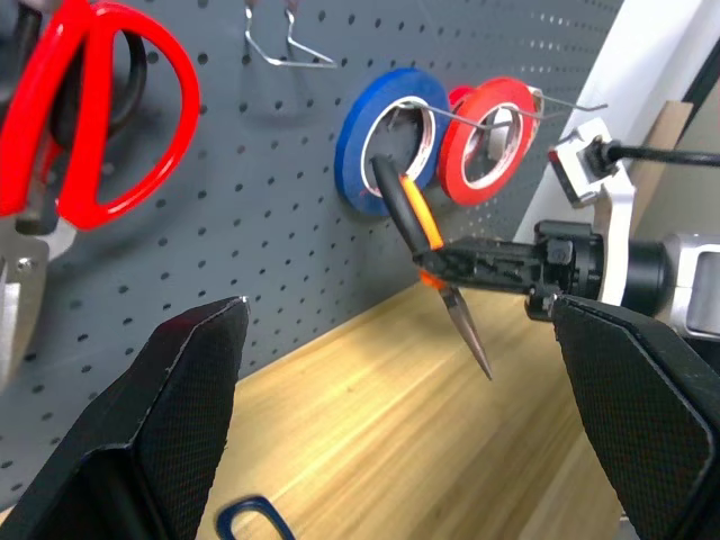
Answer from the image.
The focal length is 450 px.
Is the surface at (x=376, y=19) in front of the surface at (x=519, y=395), as seen from the camera? (Y/N)
=> Y.
Depth of the surface at (x=366, y=497) from the viewer? Round it.
=> Roughly 0.31 m.
Between the surface at (x=495, y=323) and the surface at (x=207, y=272), what's closest to the camera?
=> The surface at (x=207, y=272).
Need depth of the surface at (x=419, y=483) from the camera. Round it.
=> Roughly 0.33 m.
What's the distance between the surface at (x=376, y=19) and the surface at (x=495, y=323)? Round it.
=> Roughly 0.35 m.
How long would a straight line from the surface at (x=207, y=272) to the surface at (x=519, y=395) be? Round it.
=> Roughly 0.31 m.
